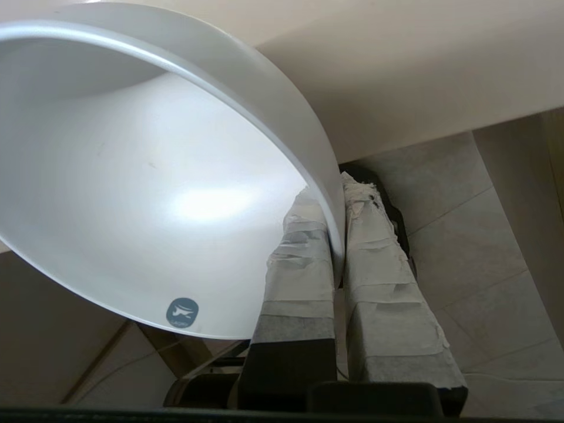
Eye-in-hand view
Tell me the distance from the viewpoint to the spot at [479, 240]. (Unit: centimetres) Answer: 121.6 cm
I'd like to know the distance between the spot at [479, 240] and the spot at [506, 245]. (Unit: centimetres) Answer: 8.4 cm
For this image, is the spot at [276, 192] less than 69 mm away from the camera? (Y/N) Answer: N
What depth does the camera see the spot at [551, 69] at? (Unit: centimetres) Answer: 14.7 cm
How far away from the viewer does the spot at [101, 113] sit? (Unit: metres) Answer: 0.134 m
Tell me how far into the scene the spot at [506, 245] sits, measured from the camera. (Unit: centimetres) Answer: 119.6 cm
